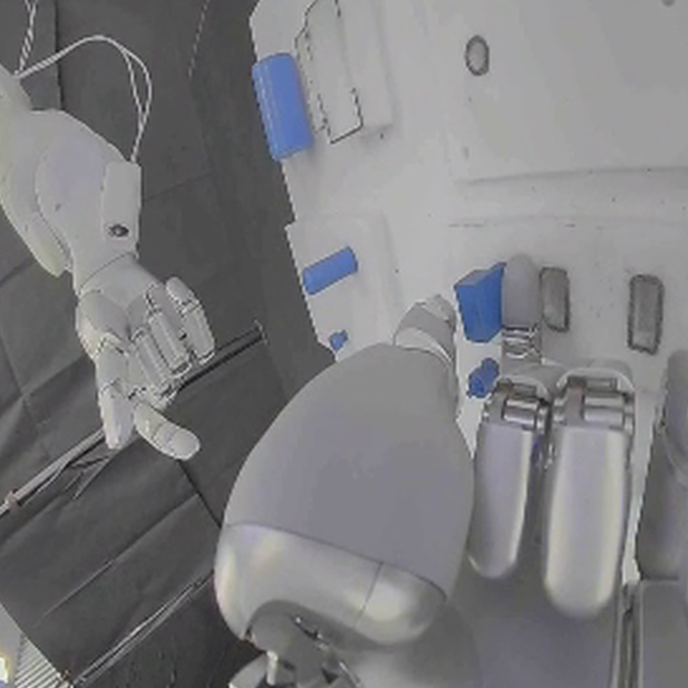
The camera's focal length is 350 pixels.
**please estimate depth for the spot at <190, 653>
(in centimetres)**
The spot at <190, 653> is at a depth of 87.3 cm.

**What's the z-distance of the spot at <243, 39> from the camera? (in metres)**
In camera coordinates, the spot at <243, 39> has a depth of 0.316 m.

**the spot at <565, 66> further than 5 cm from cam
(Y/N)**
Y.

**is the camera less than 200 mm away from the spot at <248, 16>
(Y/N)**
N.

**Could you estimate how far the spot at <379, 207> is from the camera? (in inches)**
Seen from the camera, the spot at <379, 207> lies at a depth of 8.1 in.

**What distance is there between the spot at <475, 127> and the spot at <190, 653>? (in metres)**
The distance of the spot at <475, 127> from the spot at <190, 653> is about 1.242 m.

